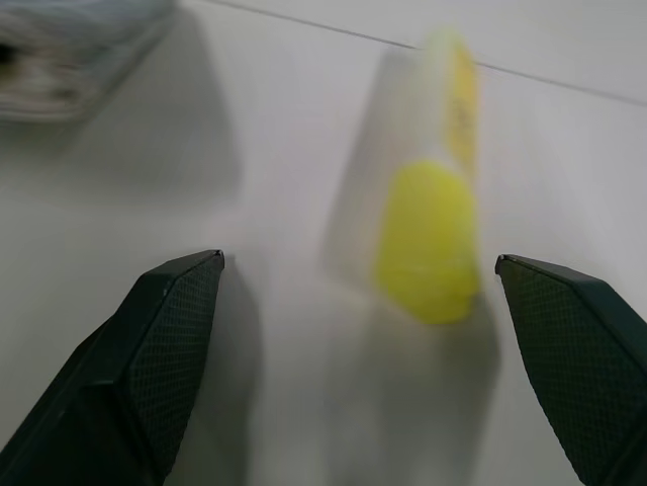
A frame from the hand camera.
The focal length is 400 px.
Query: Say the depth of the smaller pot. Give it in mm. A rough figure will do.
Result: no smaller pot in this image
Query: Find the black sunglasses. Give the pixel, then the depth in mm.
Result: not visible
Query: Estimate the distance between the camera and pixel column 248, row 365. Give it in mm. A rough figure will do.
Result: 91 mm
Query: Has the highlighter got more than 200 mm of space between it and the camera? Write 1 for yes and 0 for no.
Result: 0
